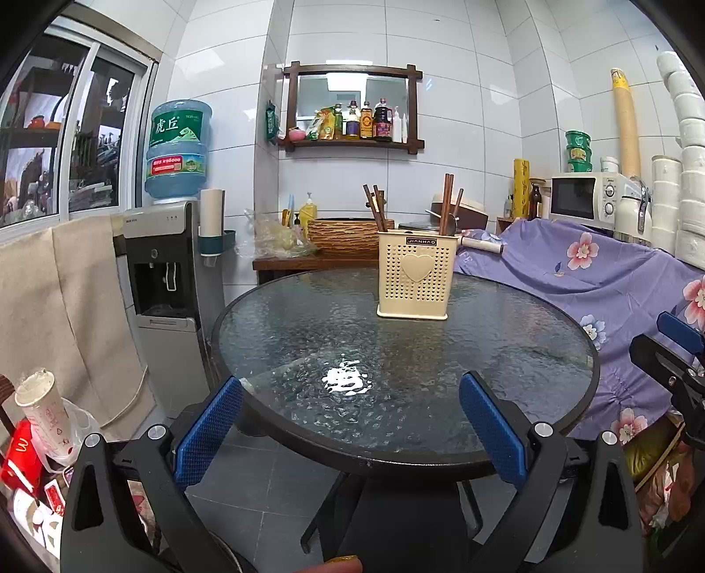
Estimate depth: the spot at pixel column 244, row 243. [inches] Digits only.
39.9

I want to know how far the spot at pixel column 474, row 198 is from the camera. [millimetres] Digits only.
1383

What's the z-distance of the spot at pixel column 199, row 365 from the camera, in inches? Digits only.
35.2

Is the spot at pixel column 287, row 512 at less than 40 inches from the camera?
Yes

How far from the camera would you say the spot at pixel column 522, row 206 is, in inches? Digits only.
47.5

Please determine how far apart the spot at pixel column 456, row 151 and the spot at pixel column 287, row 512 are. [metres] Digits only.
1.846

